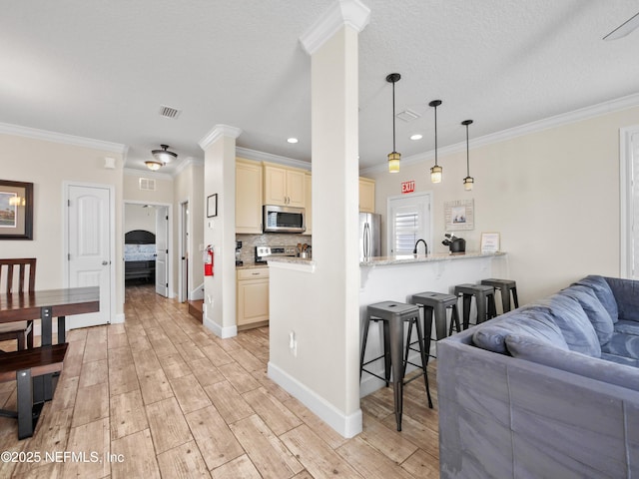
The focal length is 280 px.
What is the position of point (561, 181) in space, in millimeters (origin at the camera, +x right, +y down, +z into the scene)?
(2825, -681, 3271)

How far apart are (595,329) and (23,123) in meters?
6.24

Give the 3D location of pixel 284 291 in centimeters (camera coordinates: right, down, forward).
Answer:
(-30, 44, 238)

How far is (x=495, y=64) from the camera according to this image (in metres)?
2.33

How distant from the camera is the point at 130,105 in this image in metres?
3.01

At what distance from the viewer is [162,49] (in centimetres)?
214

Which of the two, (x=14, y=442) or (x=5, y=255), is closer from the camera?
(x=14, y=442)

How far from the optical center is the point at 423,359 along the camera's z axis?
81.4 inches

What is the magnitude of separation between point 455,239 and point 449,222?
46 cm

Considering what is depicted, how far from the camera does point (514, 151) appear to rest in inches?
144

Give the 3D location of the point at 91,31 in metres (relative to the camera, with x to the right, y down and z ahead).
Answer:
(-1.60, -1.46, 1.96)

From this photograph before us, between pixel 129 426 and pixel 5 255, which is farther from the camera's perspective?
pixel 5 255

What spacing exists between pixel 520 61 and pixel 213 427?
361 centimetres

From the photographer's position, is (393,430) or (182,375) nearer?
(393,430)

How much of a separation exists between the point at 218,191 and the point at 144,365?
218cm

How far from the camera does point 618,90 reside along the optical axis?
2742 mm

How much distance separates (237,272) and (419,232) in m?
3.02

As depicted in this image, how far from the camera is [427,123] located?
11.4 ft

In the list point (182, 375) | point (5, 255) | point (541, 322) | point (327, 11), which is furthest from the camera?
point (5, 255)

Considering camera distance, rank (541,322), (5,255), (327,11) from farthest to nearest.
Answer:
1. (5,255)
2. (327,11)
3. (541,322)

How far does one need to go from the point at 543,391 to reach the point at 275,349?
77.5 inches

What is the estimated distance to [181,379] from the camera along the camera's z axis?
8.17ft

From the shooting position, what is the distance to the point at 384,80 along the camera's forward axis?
2535 millimetres
